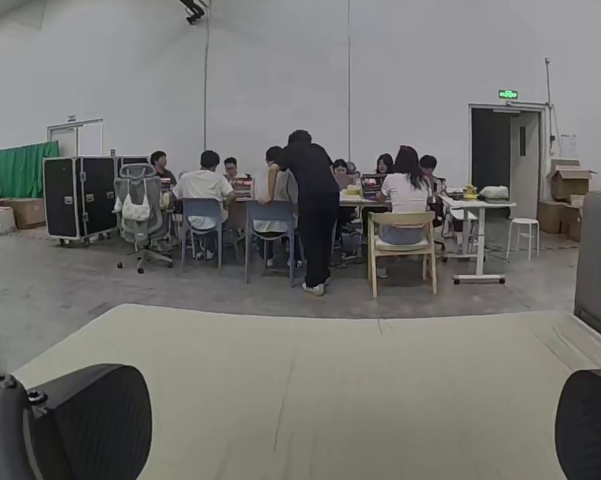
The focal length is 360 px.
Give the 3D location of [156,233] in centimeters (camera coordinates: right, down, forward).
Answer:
(-159.5, -4.5, 385.8)

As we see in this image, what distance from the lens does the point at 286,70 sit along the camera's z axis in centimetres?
570.5

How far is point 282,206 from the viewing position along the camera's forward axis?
3251 mm

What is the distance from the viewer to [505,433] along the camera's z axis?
679 mm

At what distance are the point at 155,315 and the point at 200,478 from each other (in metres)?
0.960

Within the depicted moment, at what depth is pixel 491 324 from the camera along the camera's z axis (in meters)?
1.245

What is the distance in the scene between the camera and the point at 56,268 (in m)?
3.816

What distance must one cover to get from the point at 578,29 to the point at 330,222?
20.707ft

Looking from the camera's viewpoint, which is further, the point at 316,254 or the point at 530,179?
the point at 530,179

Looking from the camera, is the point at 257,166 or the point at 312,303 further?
the point at 257,166

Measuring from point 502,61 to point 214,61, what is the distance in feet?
16.787

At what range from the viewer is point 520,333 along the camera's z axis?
44.31 inches

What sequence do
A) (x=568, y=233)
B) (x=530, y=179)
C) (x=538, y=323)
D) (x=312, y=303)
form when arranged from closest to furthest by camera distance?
(x=538, y=323) < (x=312, y=303) < (x=568, y=233) < (x=530, y=179)

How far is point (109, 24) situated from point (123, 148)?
2.669 metres

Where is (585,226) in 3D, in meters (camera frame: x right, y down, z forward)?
(1.088, -0.021, 1.112)

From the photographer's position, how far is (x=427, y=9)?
5103 millimetres

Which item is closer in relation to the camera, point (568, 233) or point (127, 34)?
point (568, 233)

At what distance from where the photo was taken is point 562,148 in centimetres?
519.3

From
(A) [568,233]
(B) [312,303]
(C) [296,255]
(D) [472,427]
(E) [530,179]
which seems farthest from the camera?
(E) [530,179]

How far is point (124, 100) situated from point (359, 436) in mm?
7251

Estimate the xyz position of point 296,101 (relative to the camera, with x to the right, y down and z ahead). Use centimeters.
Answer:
(-10.0, -230.2, 579.1)

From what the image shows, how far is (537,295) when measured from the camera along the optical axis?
2605 millimetres

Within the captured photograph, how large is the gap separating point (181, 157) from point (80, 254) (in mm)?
2632
